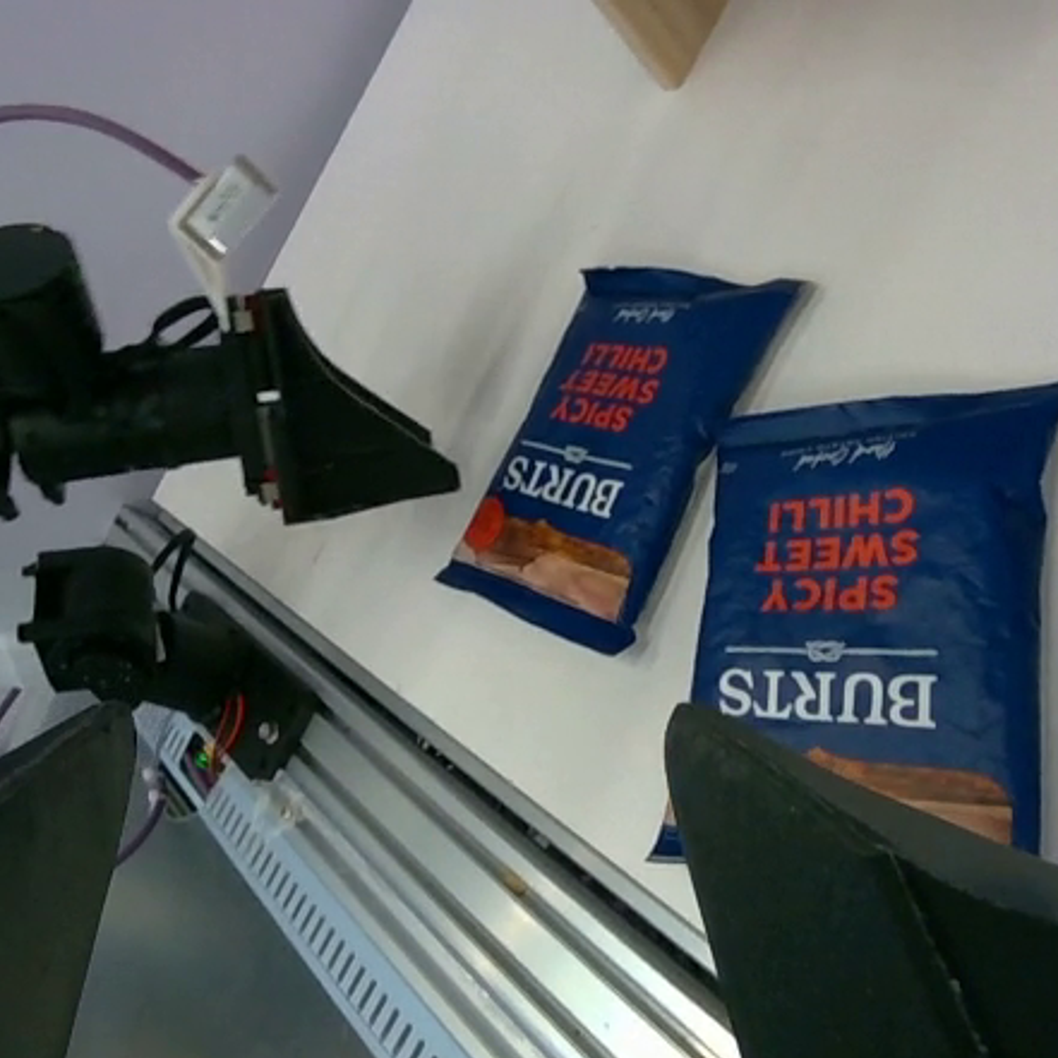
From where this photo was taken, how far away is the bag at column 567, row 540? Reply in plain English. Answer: The bag at column 567, row 540 sits 45.7 cm from the camera.
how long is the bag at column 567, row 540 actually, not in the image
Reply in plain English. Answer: Lengthwise, the bag at column 567, row 540 comes in at around 19.2 cm.
